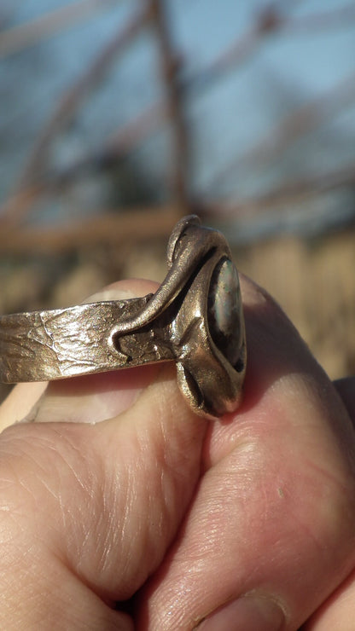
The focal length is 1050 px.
Estimate depth: the opal stone. I need it in mm. Return JSON.
=> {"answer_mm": 128}
Give me the range from the camera to the spot at pixel [85, 425]. I need it in mm. Return JSON.
=> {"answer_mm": 133}
What is the true 3D distance from the spot at pixel [150, 336] to the opal stone at [225, 309] in mm? Return JSON.
=> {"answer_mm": 10}
